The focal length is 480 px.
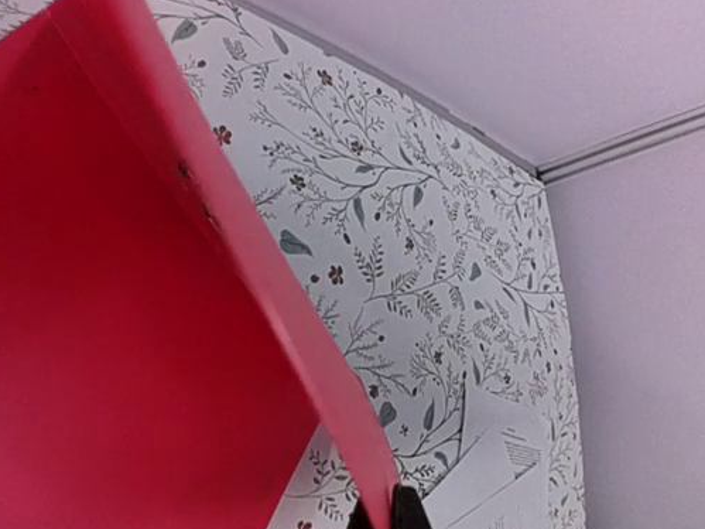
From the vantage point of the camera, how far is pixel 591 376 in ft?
2.350

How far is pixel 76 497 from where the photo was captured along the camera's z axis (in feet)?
0.679

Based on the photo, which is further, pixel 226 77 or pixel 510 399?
pixel 510 399

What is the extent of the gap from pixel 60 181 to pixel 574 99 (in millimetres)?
632

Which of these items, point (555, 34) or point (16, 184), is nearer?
point (16, 184)

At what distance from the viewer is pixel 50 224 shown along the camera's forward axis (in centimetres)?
22.0

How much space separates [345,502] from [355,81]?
0.391 meters

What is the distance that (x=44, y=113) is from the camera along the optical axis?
0.726ft

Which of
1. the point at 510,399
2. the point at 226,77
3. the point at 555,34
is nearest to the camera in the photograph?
the point at 226,77

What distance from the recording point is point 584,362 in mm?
730

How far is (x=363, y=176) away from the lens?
444 millimetres

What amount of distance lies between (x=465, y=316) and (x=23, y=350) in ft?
1.373

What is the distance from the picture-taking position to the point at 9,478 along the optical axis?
7.28 inches

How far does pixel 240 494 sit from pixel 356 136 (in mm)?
327

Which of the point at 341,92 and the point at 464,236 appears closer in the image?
the point at 341,92

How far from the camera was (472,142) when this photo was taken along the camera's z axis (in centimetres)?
62.4

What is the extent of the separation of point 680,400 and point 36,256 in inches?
31.65

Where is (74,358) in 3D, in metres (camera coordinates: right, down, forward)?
(-0.147, 0.049, 0.222)

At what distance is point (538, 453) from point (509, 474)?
8.6 centimetres

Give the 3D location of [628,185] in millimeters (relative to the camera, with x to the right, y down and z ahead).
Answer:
(469, -135, 723)

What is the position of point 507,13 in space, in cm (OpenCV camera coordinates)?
(15.9, -26.3, 43.8)

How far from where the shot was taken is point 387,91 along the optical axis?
508mm

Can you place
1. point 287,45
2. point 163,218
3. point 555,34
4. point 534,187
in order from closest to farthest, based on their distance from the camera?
point 163,218
point 287,45
point 555,34
point 534,187
